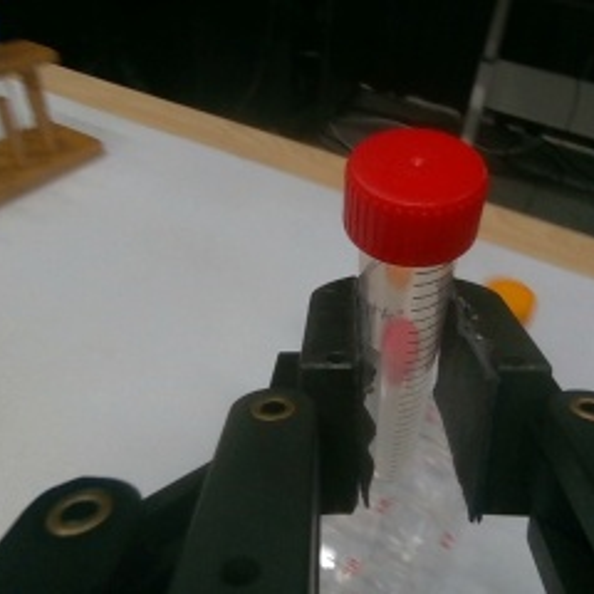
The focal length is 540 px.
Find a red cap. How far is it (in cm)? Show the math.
Location: (417, 172)
Opposite edges: (345, 198), (483, 198)
Apparent size = 483 - 345 = 138 px
True size ≈ 1.8 cm
Distance = focal length * true size / apparent size = 540 * 1.8 / 138 = 7.0 cm
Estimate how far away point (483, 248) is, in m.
0.434
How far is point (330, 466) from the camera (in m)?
0.081
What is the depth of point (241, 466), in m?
0.061
